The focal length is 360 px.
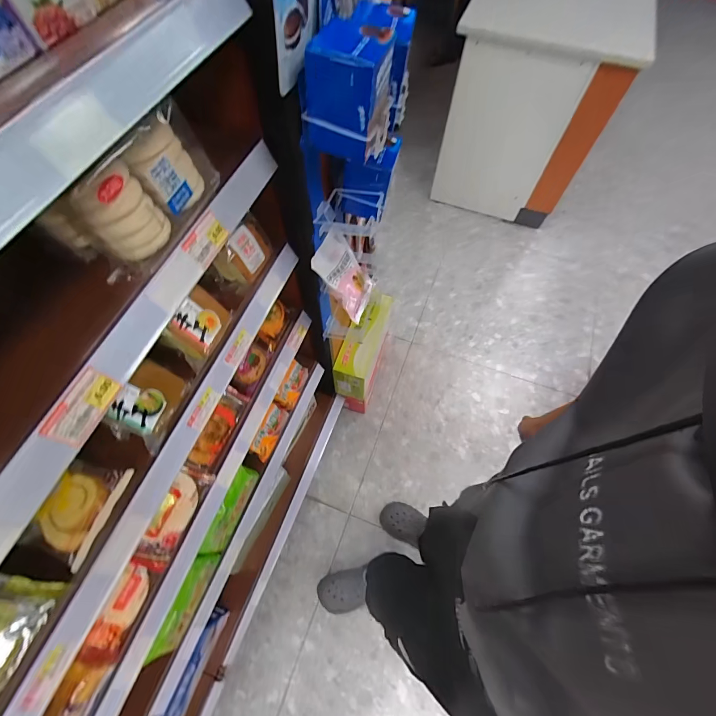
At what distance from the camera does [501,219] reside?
208.7 cm

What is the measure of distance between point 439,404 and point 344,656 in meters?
0.97

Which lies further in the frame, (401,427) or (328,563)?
(401,427)

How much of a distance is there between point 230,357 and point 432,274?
59.09 inches

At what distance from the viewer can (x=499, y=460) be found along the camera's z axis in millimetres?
1440

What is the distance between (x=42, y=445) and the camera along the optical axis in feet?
1.03

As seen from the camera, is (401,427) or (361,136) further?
(401,427)

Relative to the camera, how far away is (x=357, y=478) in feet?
4.78

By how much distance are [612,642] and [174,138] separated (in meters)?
0.55

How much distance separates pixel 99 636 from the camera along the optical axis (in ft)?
1.80

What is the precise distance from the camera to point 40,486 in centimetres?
31.9

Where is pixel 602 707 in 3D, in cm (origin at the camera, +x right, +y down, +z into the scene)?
(14.3, 20.4, 20.8)

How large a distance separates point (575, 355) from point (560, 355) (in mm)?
75

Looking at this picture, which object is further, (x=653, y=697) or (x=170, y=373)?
(x=170, y=373)

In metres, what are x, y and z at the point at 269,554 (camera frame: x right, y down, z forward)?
(-0.300, 0.668, 1.214)

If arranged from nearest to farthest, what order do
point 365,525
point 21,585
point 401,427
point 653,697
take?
point 653,697, point 21,585, point 365,525, point 401,427

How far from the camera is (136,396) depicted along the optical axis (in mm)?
465

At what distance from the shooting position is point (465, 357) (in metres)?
1.68

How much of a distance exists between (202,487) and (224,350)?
11.72 inches

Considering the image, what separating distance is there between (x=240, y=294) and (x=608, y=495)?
568mm

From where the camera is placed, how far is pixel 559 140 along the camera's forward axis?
1.84 m

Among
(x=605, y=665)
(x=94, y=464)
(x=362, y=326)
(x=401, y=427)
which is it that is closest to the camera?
(x=605, y=665)

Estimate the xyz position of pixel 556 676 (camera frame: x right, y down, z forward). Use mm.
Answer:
(136, 218, 244)
